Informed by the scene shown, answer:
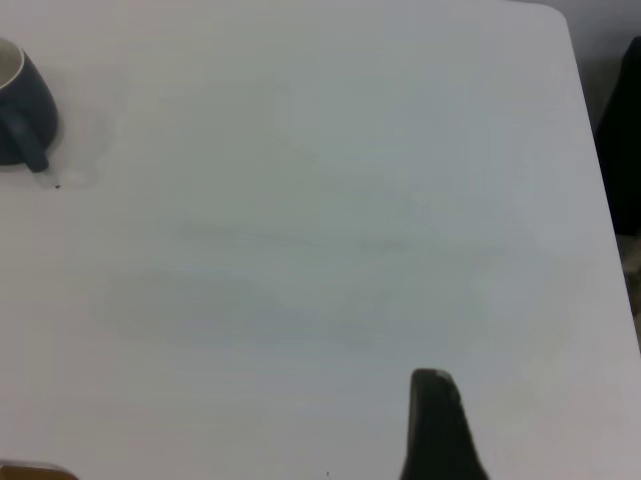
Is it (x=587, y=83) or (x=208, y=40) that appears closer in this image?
(x=208, y=40)

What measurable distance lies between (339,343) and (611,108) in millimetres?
777

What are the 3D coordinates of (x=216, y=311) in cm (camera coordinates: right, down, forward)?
(-8.0, 5.4, 49.6)

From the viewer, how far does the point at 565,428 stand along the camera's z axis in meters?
0.46

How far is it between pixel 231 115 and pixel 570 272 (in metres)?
0.35

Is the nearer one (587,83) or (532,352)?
(532,352)

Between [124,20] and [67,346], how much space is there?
1.239 ft

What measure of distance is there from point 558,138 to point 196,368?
0.41 metres

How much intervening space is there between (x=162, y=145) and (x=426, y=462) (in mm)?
532

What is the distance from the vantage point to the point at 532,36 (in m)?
0.69

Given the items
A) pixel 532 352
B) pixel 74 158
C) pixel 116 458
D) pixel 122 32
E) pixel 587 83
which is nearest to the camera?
pixel 116 458

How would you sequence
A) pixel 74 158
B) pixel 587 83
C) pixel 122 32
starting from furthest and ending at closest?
1. pixel 587 83
2. pixel 122 32
3. pixel 74 158

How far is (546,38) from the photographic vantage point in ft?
2.26

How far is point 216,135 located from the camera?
59.2cm

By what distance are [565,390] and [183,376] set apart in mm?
294

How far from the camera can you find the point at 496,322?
503mm

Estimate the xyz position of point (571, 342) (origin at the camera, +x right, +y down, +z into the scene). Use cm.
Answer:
(20.7, 7.9, 49.7)

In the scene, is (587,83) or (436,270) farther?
(587,83)

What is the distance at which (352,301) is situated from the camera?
506mm

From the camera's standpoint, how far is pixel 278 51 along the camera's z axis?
2.157ft

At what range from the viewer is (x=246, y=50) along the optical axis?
0.66 metres

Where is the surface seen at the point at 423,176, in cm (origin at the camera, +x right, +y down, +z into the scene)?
(10.2, -6.5, 57.8)

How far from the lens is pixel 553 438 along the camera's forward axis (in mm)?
457
